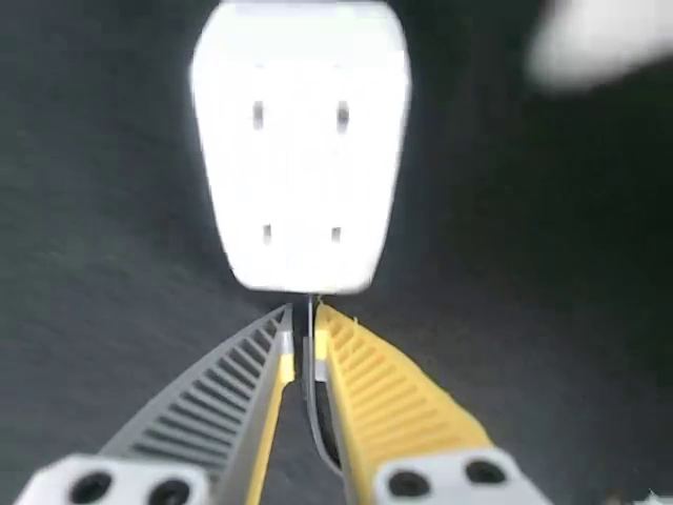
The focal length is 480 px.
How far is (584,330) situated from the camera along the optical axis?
136 mm

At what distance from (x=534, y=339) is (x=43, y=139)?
0.129 meters

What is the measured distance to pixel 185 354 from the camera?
0.401 feet

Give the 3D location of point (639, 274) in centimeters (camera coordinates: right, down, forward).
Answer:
(8.3, 0.7, 12.6)

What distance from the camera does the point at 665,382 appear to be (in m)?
0.156

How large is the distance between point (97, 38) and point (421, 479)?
0.088 meters

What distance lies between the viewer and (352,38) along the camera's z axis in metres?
0.067

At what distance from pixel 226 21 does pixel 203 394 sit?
66mm

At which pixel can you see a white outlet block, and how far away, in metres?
(301,147), 0.074 metres

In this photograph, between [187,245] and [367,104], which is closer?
[367,104]

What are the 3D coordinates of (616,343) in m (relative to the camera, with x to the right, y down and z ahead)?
(0.086, 0.028, 0.141)

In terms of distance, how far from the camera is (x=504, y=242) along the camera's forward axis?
11.5 centimetres

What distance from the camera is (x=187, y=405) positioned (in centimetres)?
9.0

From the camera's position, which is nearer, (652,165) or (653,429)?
(652,165)

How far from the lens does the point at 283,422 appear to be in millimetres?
142

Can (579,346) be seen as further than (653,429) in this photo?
No

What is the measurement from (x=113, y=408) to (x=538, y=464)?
148 mm

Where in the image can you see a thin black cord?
(310, 358)

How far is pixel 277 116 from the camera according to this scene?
0.070 meters
